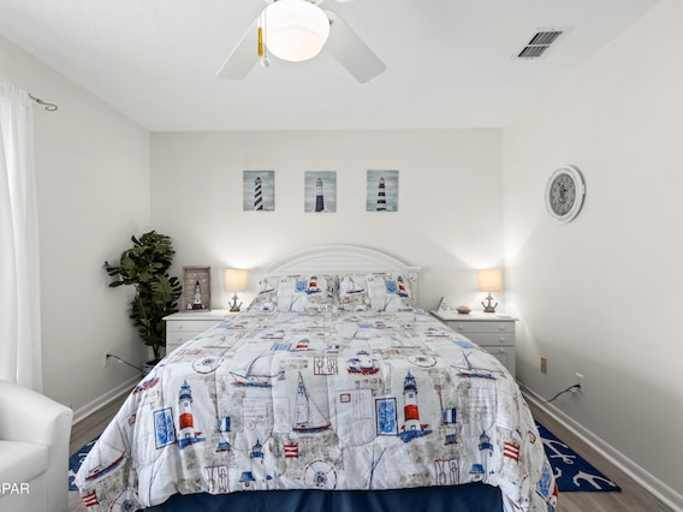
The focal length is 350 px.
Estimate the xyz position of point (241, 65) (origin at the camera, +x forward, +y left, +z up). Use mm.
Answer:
(1758, 513, 969)

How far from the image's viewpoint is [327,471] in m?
1.60

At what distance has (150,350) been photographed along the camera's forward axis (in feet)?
12.4

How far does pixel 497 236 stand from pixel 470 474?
2758 mm

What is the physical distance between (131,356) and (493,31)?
162 inches

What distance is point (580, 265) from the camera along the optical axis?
2.66m

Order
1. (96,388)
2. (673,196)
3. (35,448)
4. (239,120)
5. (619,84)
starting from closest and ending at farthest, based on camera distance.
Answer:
(35,448), (673,196), (619,84), (96,388), (239,120)

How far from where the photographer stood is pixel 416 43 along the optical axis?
2.28m

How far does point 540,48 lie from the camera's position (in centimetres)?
239

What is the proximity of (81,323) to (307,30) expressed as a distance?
2840 mm

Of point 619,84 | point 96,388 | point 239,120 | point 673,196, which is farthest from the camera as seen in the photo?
point 239,120

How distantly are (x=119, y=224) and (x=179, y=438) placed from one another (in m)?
2.46

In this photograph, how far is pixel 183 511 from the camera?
160cm

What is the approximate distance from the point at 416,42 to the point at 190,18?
4.54 ft

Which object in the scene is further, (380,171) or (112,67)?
(380,171)

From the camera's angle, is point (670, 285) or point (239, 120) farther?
point (239, 120)

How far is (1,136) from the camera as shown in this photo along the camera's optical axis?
6.44 ft

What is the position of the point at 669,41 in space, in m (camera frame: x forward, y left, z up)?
(1.96, -1.77, 1.16)

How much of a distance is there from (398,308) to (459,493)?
66.8 inches

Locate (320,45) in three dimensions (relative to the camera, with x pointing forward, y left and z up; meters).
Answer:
(1.35, 0.08, 0.81)

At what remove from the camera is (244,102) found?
310 cm

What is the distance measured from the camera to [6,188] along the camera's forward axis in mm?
1973

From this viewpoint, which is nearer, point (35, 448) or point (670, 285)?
point (35, 448)
